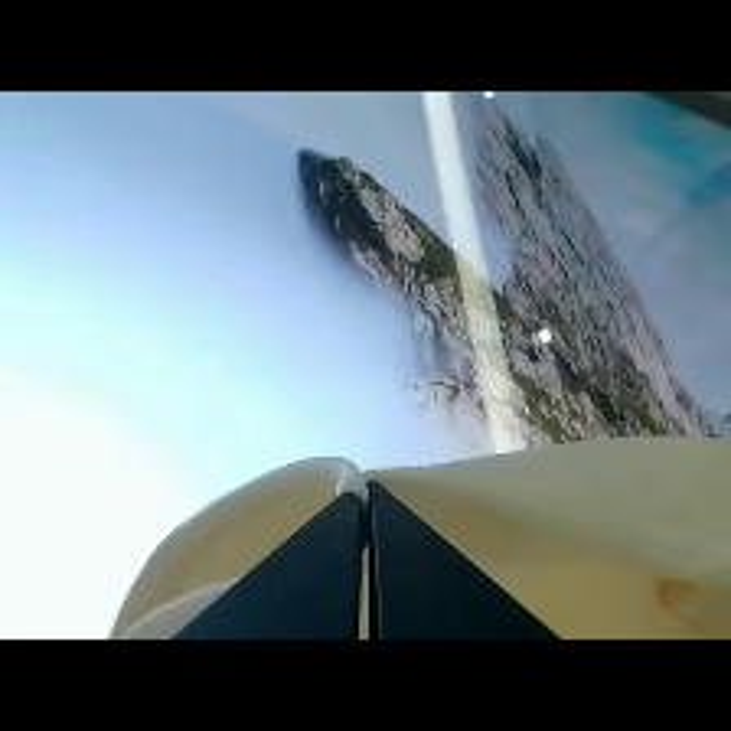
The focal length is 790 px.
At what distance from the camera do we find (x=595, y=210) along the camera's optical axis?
0.654 m

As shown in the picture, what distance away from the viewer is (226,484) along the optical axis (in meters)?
0.397

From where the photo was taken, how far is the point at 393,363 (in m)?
0.482

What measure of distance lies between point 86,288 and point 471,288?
262mm

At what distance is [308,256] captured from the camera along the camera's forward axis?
1.586 ft

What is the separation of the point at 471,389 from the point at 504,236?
14.1 centimetres

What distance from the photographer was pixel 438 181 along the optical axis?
22.47 inches

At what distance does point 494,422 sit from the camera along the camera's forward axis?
0.504 m

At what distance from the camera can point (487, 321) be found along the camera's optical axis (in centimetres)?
53.9

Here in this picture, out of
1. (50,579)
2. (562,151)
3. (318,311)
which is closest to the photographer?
(50,579)

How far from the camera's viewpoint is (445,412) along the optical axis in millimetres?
487

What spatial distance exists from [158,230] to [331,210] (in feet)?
0.397

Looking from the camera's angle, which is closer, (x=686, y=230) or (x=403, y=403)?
(x=403, y=403)

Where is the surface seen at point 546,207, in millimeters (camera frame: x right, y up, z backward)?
(163, 136, -622)

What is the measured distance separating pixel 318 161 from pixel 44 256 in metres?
0.198

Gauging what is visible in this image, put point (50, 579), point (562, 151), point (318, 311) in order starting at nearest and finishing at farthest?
point (50, 579) < point (318, 311) < point (562, 151)

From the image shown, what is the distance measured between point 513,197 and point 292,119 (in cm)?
18.9

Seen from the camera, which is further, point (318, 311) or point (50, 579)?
point (318, 311)

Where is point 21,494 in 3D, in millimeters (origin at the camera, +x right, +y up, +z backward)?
(-142, -52, -348)

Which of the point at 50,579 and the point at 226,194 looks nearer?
the point at 50,579

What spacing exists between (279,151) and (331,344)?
0.137 meters

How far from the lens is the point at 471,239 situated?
563 mm

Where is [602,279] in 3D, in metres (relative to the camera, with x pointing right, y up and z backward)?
(0.207, 0.079, -0.621)
